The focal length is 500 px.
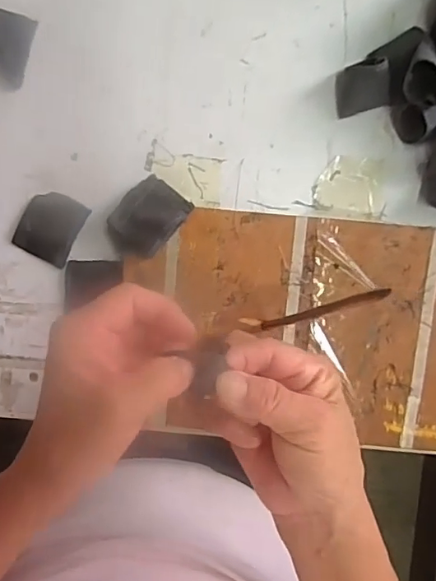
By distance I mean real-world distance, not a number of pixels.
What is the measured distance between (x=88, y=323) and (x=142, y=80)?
0.27 metres

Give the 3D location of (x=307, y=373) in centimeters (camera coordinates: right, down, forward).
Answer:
(4.6, 4.5, 26.7)

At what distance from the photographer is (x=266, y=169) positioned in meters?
0.44

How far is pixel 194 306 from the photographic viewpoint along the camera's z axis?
0.41m

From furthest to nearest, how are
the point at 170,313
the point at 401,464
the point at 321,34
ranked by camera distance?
1. the point at 401,464
2. the point at 321,34
3. the point at 170,313

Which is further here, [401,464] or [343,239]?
[401,464]

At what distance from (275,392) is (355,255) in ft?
0.70

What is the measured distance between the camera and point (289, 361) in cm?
26.5

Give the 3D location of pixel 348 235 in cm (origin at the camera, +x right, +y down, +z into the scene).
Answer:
(10.2, -4.0, 43.1)

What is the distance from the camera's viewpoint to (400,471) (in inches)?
49.11

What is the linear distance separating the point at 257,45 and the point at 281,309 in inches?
8.39

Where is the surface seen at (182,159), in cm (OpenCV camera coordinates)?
(-3.2, -10.4, 43.1)

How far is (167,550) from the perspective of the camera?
321 mm

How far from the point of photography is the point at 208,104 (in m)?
0.44

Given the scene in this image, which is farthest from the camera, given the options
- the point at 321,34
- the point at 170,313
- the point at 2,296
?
the point at 321,34

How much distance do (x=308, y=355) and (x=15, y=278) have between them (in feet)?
0.86

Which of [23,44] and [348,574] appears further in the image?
[23,44]

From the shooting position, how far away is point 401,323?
42.4 centimetres

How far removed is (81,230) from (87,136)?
77 mm

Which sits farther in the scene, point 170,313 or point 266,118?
point 266,118

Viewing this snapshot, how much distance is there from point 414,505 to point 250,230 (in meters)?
1.07

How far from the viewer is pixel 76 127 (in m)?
0.43

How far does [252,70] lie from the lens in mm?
443
